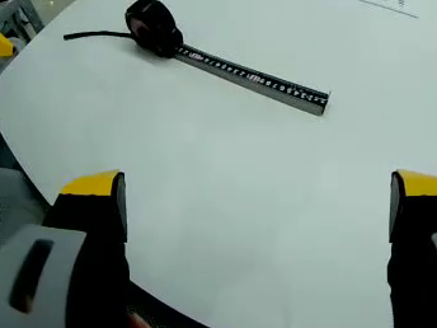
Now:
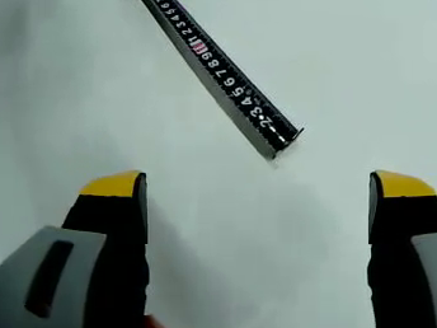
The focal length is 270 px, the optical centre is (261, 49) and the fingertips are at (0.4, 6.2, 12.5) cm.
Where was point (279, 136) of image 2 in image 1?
[321, 100]
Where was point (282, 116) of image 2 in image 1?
[318, 91]
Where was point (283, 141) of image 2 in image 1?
[324, 103]
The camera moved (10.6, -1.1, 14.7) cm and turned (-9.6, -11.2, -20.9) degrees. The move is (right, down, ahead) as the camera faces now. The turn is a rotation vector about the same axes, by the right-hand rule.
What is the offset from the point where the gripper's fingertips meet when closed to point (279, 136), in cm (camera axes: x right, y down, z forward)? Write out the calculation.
Match in image 1: (321, 100)
Lens distortion: small
Without the rotation = (321, 100) rotated by (9.6, 11.2, 20.9) degrees = (361, 85)
Disparity in x = 361 - 279 = 82 px
Pixels from centre = 361 - 261 = 100 px
Depth = (focal length × move right - pixels from centre × move ahead) / disparity = (270 × 10.6 - 100 × 14.7) / 82 = (2862 - 1470) / 82 = 1392 / 82 = 17.0 cm
Right of the camera ≈ 1.1 cm
Down from the camera ≈ 5.7 cm
Offset = (right, down, depth) - fingertips = (1.1, 5.7, 17.0) - (0.4, 6.2, 12.5) = (0.7, -0.5, 4.5) cm
Between the fingers? no
